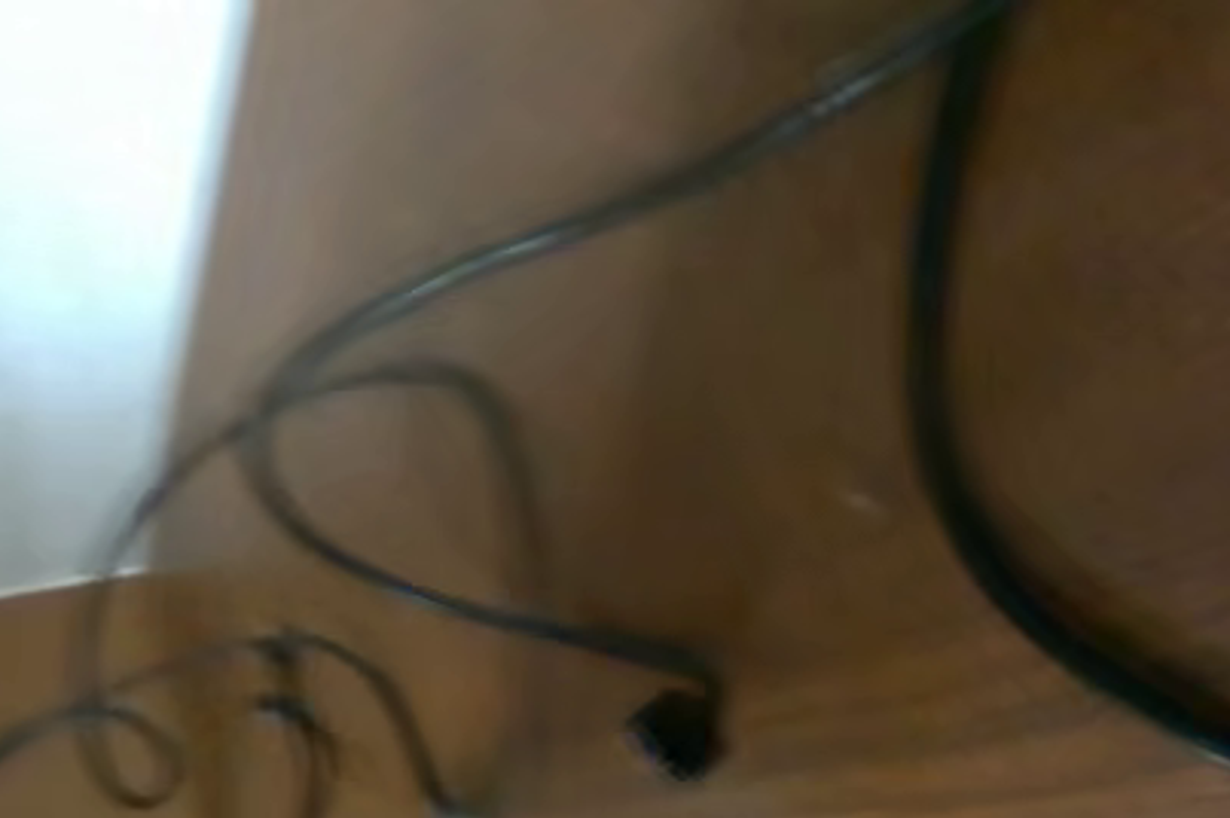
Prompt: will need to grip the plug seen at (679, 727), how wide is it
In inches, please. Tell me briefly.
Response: My estimate is 1.0 in.

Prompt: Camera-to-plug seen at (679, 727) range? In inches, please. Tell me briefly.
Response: Maybe 9.9 in.

